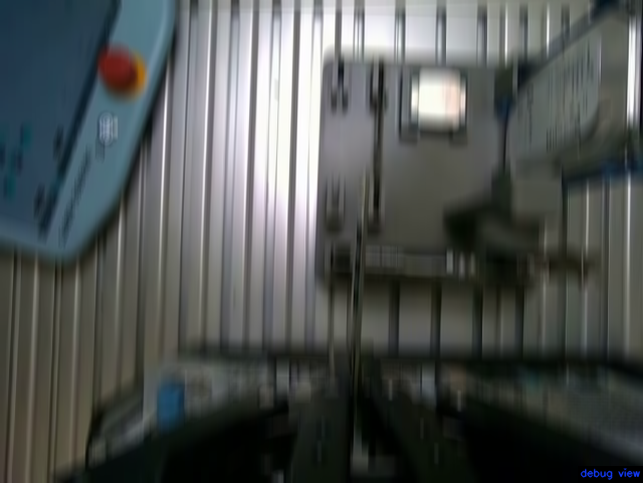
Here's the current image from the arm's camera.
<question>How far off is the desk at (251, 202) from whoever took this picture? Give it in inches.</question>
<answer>14.8 inches.</answer>
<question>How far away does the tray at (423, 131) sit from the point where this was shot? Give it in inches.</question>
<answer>14.5 inches.</answer>
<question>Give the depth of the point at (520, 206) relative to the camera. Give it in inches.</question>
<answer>9.0 inches.</answer>
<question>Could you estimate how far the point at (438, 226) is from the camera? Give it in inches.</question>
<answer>14.4 inches.</answer>
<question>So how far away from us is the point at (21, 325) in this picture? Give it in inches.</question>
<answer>14.7 inches.</answer>
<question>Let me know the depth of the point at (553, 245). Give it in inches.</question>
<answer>14.8 inches.</answer>
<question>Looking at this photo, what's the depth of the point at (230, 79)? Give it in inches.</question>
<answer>15.0 inches.</answer>
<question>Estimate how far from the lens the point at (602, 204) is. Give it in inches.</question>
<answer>14.8 inches.</answer>
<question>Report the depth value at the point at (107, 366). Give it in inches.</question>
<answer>14.6 inches.</answer>
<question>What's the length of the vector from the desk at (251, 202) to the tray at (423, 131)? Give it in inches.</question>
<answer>6.9 inches.</answer>
